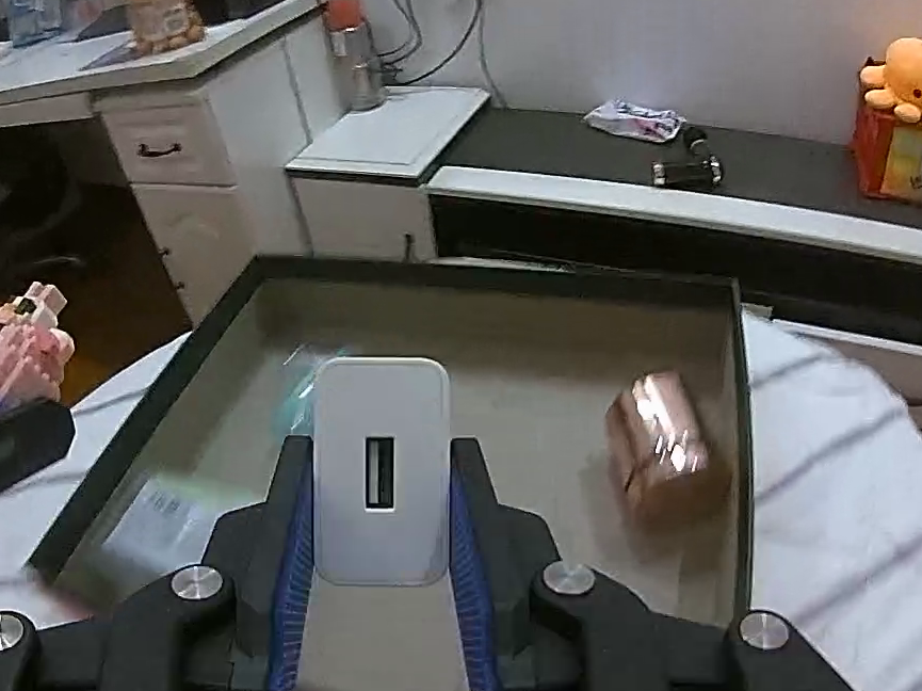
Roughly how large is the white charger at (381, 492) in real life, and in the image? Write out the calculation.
Actual span ≈ 3.8 cm
Opposite edges: (381, 358), (381, 584)
Span in pixels = 584 - 358 = 226 px
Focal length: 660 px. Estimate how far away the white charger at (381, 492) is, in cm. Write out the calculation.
Depth = focal length × actual span / span in pixels = 660 × 3.8 / 226 = 11.1 cm
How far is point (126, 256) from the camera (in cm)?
200.4
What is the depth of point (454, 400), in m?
0.342
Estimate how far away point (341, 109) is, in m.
1.427
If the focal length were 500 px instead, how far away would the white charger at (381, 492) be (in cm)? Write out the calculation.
Depth = focal length × actual span / span in pixels = 500 × 3.8 / 226 = 8.4 cm
